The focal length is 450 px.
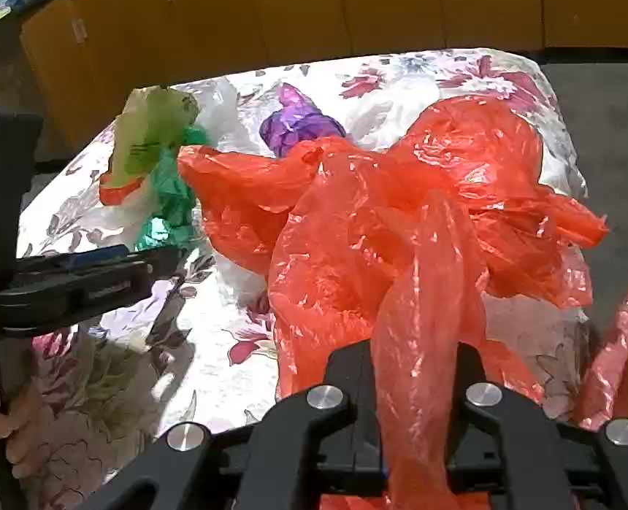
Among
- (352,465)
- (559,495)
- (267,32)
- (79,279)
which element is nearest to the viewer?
(559,495)

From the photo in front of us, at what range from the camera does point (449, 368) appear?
3.36 inches

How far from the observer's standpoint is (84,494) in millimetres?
195

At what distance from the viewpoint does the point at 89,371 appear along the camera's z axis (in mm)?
260

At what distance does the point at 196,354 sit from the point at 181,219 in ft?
0.34

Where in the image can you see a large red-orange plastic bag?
(405, 232)

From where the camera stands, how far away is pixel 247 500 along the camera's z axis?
61mm

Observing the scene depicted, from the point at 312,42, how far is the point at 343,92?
140.8 centimetres

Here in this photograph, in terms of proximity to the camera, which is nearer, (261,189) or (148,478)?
(148,478)

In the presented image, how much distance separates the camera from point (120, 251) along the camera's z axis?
28.8cm

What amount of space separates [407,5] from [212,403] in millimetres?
1619

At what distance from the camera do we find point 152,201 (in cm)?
32.2

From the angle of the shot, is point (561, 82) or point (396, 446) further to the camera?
point (561, 82)

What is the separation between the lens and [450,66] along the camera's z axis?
0.42m

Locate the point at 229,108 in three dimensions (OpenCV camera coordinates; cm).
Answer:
(-6.6, -10.7, 32.2)

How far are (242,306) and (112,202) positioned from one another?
0.15m

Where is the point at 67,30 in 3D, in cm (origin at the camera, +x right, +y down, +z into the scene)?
(-113.7, -90.6, 158.4)

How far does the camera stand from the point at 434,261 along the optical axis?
9.3 centimetres
